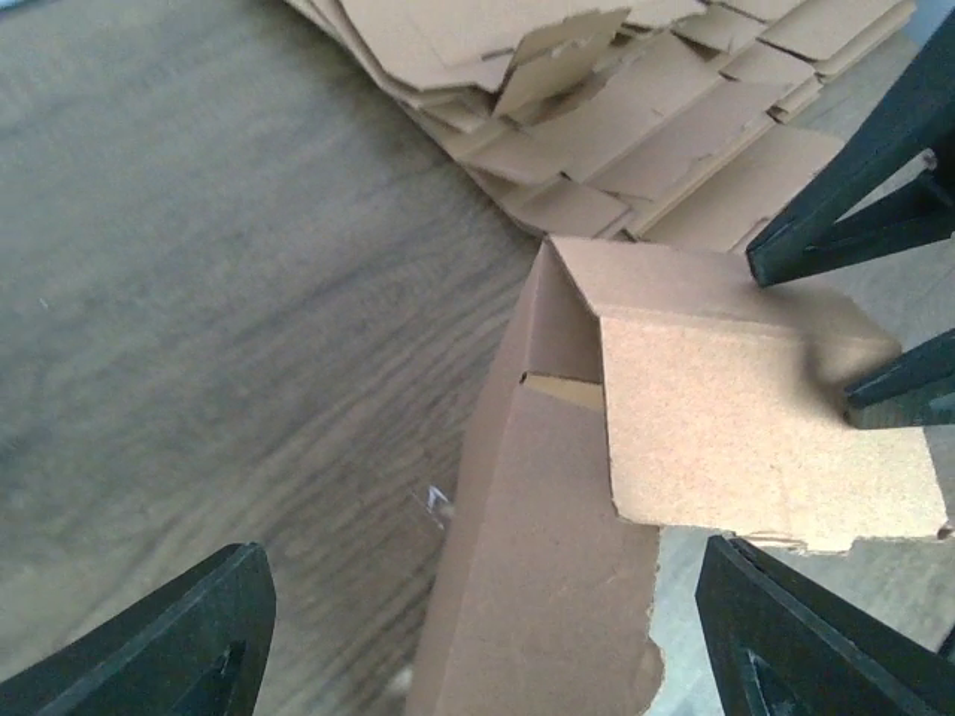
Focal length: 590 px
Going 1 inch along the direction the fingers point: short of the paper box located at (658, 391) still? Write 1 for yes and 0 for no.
1
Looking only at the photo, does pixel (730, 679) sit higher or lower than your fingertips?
In the photo, pixel (730, 679) appears lower than the fingertips.
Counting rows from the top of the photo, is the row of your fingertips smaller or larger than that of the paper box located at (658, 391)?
The row number is larger for the fingertips.
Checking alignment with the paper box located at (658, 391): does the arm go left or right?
Pretty sure it's right.
